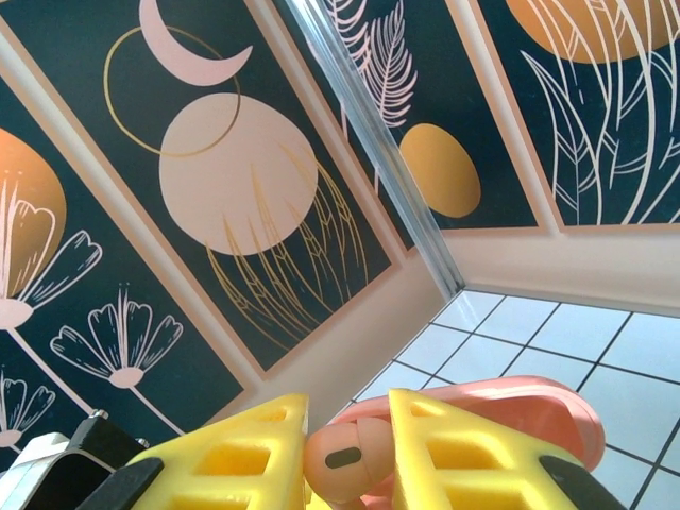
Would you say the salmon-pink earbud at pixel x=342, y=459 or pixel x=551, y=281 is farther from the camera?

pixel x=551, y=281

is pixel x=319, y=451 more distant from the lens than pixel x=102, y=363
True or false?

false

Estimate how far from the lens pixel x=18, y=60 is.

0.521 m

